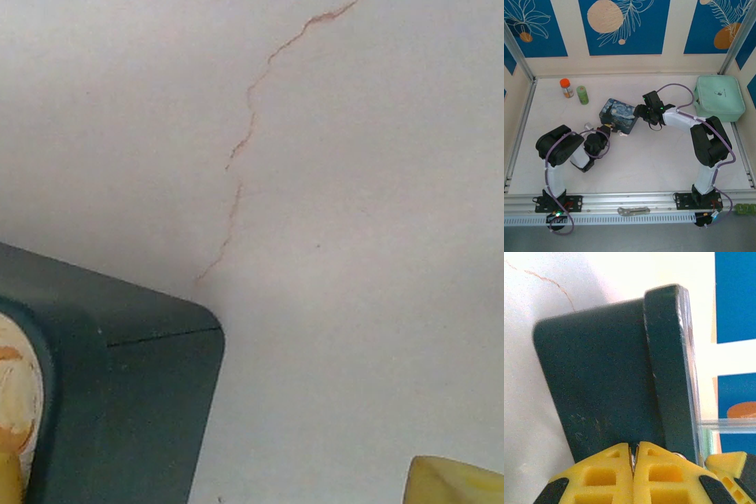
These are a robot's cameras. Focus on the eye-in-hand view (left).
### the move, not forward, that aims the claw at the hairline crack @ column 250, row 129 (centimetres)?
right: 0.9 cm, up: 4.4 cm

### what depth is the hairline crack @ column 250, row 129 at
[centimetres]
about 15.5 cm

